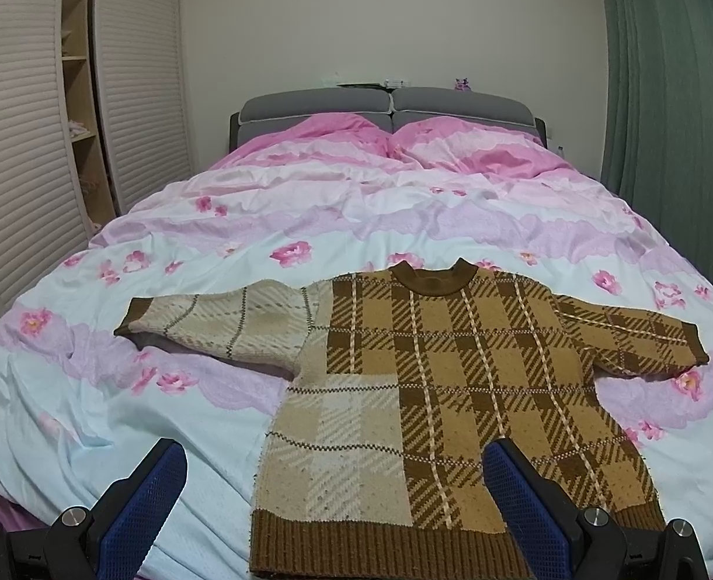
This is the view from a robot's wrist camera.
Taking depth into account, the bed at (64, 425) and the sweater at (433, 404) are 17.0 inches apart.
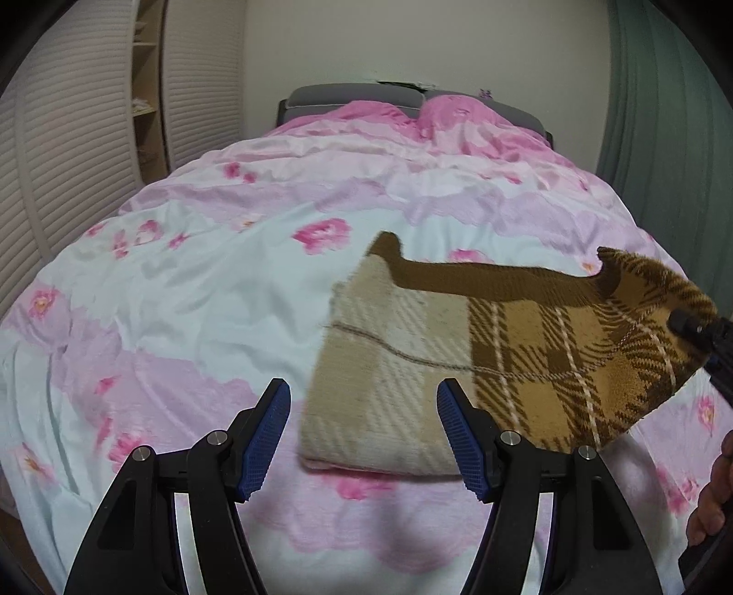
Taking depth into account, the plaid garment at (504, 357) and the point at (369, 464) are 5.5 inches apart.
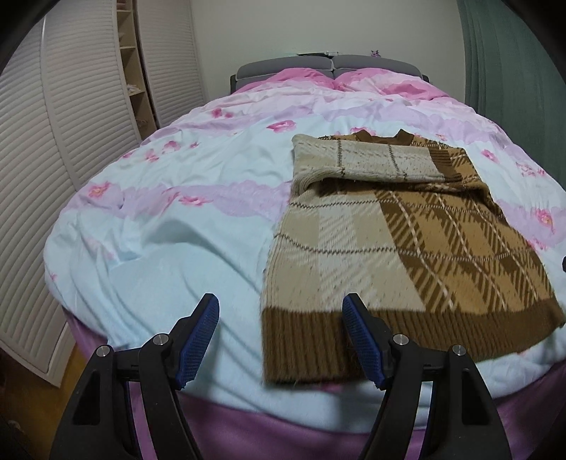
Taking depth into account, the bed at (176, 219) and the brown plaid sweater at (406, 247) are 9.9 inches apart.
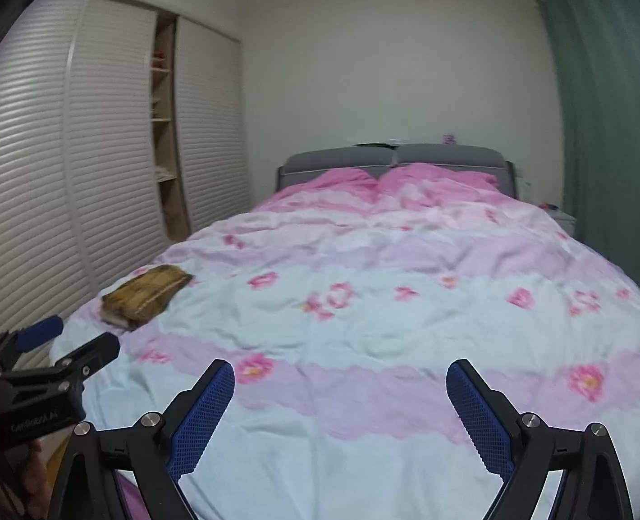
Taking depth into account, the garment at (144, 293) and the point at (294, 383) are 18.6 inches apart.
